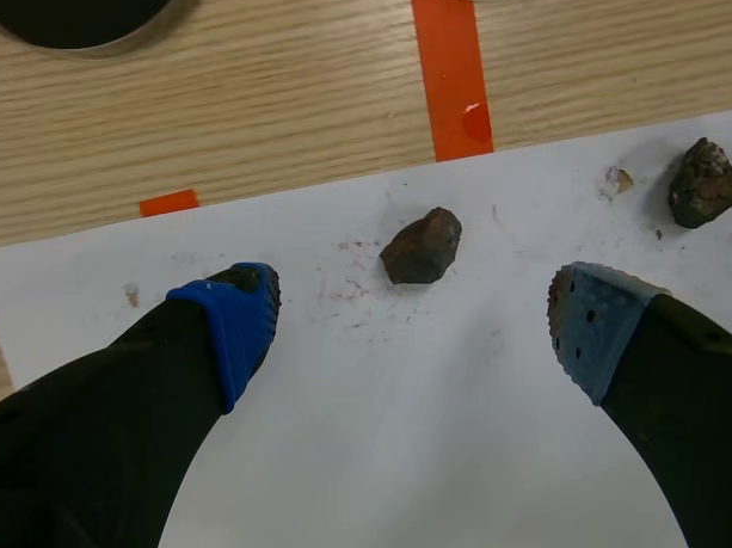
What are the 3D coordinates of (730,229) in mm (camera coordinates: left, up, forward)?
(-129, 16, 162)

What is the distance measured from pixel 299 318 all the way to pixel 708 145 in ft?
0.472

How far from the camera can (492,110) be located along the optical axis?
156 mm

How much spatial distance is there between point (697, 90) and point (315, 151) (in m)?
0.130

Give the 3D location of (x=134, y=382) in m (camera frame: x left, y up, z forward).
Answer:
(0.038, -0.018, 0.077)

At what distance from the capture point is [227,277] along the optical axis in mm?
112

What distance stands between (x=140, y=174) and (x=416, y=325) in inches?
4.21

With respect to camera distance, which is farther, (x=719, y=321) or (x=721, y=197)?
(x=719, y=321)

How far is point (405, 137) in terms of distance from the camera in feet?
0.515

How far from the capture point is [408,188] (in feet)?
0.522

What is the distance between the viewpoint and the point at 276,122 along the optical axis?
15.6 centimetres

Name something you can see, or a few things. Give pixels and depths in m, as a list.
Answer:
- brown mineral [422, 245]: 0.145 m
- white paper [465, 438]: 0.175 m

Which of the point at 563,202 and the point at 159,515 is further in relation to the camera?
the point at 563,202

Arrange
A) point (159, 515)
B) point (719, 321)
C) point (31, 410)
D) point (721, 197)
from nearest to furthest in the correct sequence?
point (31, 410) → point (159, 515) → point (721, 197) → point (719, 321)

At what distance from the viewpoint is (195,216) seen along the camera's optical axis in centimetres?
16.0

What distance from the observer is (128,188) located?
159 millimetres

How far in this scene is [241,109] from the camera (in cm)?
15.5

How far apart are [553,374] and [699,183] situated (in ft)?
0.258
